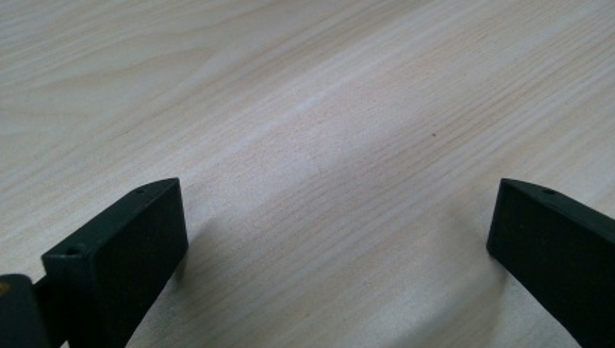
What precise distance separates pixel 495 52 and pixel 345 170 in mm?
116

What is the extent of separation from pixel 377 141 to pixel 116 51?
15.6cm

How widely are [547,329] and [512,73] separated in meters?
0.130

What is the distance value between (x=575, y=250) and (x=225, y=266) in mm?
114

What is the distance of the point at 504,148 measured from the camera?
0.154 m

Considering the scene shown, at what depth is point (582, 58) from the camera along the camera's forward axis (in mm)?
176

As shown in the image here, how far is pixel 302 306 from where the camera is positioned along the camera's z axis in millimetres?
123

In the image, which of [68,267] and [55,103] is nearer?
[68,267]

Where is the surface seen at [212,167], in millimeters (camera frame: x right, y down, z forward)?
(-45, -3, 149)

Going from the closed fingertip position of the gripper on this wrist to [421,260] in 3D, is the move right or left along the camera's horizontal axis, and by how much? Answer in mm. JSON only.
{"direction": "right", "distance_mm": 38}

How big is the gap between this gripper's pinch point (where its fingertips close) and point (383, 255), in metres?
0.040

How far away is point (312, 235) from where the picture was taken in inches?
5.31

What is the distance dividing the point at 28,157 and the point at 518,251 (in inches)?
8.26

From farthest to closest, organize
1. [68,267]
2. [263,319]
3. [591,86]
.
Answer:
[591,86]
[263,319]
[68,267]

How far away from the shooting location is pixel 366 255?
0.431 feet

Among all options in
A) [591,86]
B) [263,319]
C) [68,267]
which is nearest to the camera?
[68,267]

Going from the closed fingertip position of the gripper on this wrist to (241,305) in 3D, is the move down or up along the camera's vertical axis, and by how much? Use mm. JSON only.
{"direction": "down", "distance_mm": 44}

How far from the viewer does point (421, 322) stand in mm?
121

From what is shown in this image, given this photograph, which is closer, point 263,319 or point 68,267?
point 68,267

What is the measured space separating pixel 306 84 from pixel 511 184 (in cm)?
11.0

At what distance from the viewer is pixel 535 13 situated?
187mm

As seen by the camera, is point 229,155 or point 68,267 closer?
point 68,267

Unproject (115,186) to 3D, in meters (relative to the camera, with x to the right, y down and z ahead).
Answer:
(-0.089, 0.006, 0.145)

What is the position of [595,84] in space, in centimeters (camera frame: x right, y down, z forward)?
(15.5, -4.8, 16.8)

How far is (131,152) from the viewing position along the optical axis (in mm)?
152

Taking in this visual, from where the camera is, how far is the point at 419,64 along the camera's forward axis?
0.173m

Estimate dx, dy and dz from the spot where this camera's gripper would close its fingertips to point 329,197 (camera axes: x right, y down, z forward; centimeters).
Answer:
(0.0, 0.3, 2.8)
